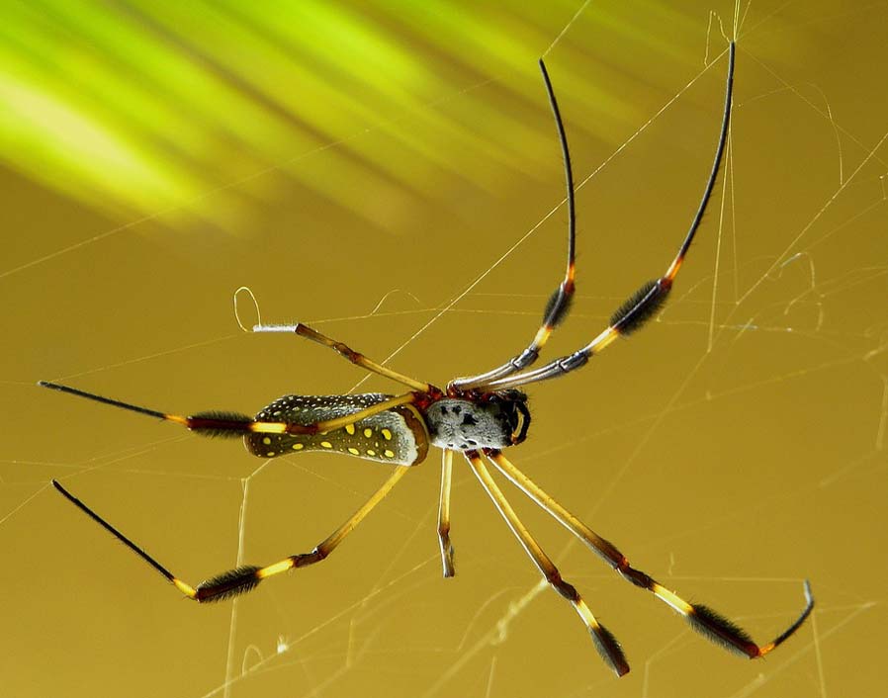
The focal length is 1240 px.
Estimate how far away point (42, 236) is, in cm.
19.7
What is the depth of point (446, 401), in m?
0.15
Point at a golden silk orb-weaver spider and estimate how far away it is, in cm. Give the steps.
Pixel: (455, 428)
Edge pixels: (57, 487), (805, 582)
Size in the image = √((805 − 57)² + (582 − 487)²) = 754 px
Real size ≈ 9.3 cm
Depth = focal length × real size ÷ size in the image = 1240 × 9.3 ÷ 754 = 15.3 cm
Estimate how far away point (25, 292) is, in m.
0.20
